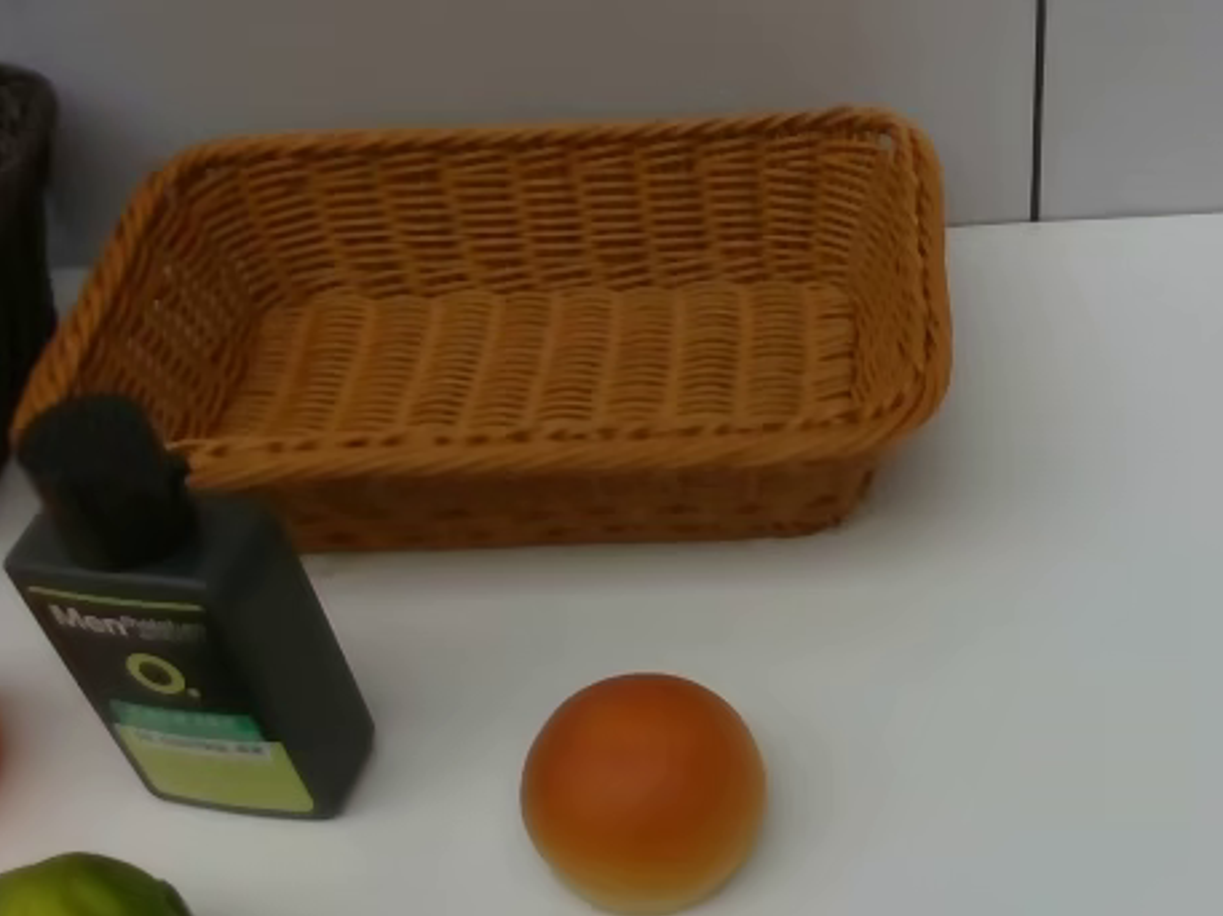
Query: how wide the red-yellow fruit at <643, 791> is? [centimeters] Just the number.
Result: 6.5
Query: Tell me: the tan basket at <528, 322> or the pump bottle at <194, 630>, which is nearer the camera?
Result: pump bottle
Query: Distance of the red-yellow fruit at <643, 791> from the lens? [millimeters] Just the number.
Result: 418
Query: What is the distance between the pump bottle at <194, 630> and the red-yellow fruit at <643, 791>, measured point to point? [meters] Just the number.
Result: 0.119
